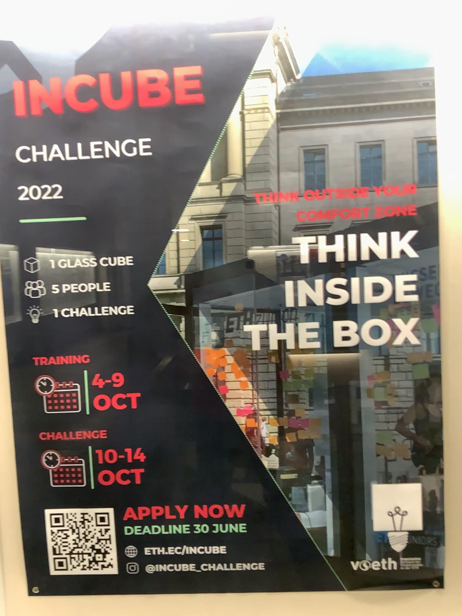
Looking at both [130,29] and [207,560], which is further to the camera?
[207,560]

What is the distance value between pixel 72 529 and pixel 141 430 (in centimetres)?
25

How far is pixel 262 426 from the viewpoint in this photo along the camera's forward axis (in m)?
1.00

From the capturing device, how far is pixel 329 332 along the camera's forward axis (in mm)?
981

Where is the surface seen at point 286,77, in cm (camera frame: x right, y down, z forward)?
(10, -42, 94)

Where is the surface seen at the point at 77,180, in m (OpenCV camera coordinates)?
(-0.30, -0.23, 0.99)

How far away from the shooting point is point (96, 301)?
3.28 feet

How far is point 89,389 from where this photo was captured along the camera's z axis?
1014 millimetres

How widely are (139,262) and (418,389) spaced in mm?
593

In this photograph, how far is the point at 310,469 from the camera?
100 centimetres

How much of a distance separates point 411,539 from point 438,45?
941 millimetres

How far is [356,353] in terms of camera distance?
0.98 meters

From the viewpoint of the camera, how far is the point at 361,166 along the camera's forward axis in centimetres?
96

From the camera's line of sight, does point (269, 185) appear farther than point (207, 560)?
No

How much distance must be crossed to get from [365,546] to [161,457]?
0.44 metres

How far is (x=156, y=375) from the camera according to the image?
3.31 ft

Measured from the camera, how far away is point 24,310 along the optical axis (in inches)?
39.6

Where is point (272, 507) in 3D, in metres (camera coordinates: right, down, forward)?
(0.08, 0.41, 1.01)

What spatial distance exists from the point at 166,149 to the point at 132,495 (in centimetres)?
69

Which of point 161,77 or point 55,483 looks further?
point 55,483

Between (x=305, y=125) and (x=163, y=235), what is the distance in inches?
13.3
